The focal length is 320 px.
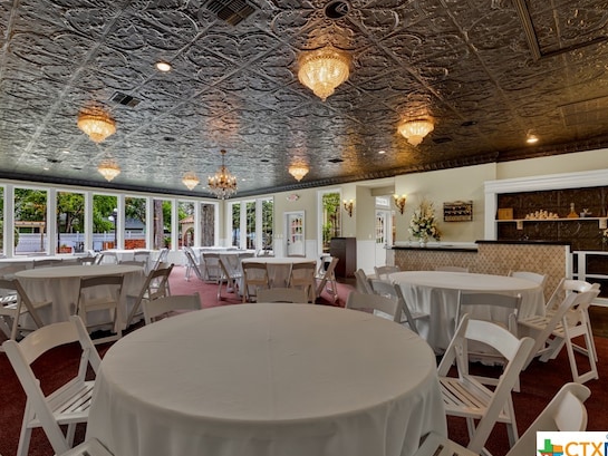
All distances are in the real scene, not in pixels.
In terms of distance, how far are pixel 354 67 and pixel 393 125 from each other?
2111 millimetres

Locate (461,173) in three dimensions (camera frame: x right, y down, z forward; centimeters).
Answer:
(356, -125, 761)

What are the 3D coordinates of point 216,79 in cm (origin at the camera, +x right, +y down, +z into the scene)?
(-96, -163, 349)

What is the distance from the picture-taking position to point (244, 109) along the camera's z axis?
438 centimetres

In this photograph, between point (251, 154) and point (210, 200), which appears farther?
point (210, 200)

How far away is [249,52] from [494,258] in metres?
5.17

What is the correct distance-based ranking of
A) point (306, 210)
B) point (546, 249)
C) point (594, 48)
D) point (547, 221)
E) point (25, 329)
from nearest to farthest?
point (594, 48)
point (25, 329)
point (546, 249)
point (547, 221)
point (306, 210)

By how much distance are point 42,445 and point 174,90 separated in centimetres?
349

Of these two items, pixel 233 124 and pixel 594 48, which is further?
pixel 233 124

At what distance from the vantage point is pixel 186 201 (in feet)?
41.6

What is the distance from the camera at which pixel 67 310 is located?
3.62m

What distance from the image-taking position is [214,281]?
8.45 m

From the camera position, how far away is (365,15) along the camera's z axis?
8.27 feet

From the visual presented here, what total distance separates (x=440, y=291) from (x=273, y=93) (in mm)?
2894

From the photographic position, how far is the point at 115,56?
2938 mm

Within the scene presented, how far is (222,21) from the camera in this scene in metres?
2.52

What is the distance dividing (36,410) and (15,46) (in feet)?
10.3

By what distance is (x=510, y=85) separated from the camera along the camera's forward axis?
3.86 meters

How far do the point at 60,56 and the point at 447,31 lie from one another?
3479 mm

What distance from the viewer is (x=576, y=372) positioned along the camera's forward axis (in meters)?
2.92

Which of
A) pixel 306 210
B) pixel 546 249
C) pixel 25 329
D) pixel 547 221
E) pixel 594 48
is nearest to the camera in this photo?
pixel 594 48

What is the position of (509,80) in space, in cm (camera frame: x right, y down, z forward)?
(227, -164, 375)

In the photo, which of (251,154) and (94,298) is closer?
(94,298)
